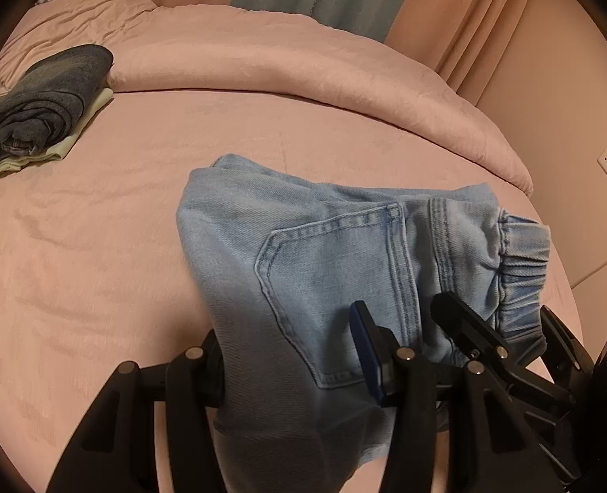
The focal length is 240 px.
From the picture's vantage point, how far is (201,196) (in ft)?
0.446

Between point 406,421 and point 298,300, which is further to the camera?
point 298,300

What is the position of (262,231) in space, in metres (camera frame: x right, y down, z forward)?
(-0.022, -0.008, 0.132)

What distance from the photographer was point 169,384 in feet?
0.178

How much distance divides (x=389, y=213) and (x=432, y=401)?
4.44 inches

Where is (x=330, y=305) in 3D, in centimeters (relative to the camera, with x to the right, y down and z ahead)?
(1.4, 3.1, 12.5)

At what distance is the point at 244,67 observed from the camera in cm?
25.3

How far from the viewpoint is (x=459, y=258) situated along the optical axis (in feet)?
0.436

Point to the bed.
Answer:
[87,244]

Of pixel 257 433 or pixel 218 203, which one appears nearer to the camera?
pixel 257 433

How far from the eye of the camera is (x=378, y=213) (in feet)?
0.464

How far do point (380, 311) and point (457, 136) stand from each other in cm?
41.2

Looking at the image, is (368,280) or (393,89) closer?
(368,280)

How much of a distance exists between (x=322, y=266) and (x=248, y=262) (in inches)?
1.57

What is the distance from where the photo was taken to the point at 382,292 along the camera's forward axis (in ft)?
0.426

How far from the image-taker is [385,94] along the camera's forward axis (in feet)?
1.017

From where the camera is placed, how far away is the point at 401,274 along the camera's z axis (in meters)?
0.133

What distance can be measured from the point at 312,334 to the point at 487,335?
3.44 inches
